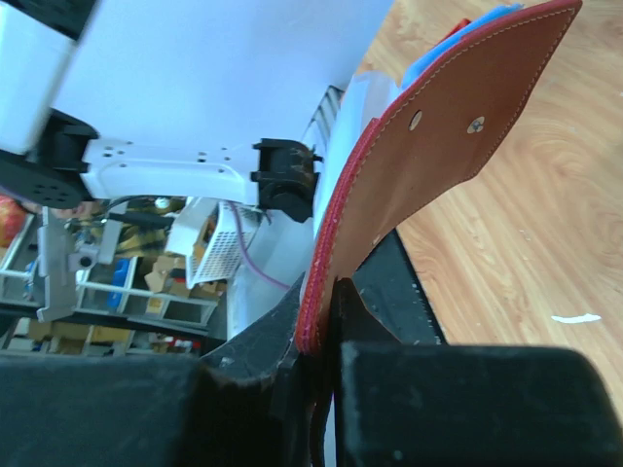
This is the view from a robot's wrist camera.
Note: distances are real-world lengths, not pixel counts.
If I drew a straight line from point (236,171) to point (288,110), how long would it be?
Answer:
Around 354 mm.
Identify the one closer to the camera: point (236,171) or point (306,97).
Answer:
Point (236,171).
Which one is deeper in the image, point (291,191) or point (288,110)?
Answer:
Point (288,110).
